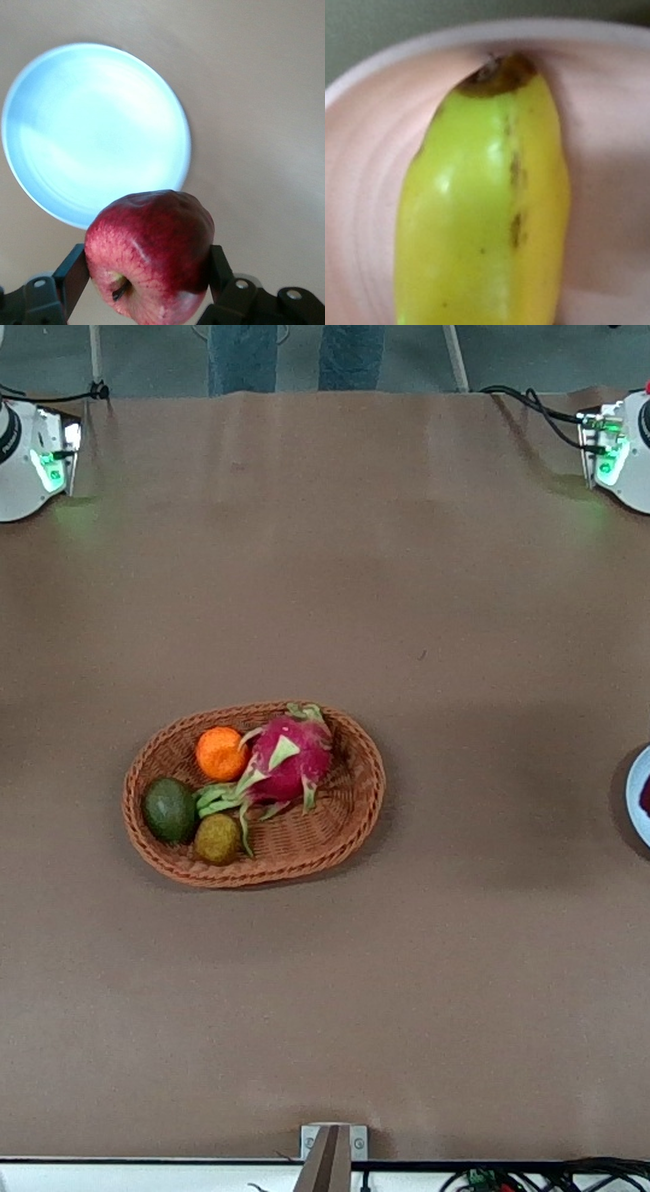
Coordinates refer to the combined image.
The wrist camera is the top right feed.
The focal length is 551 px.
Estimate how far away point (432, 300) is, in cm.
12.0
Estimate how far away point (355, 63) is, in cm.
16.8
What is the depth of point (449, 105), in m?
0.111
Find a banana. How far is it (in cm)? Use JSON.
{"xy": [481, 268], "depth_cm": 11.5}
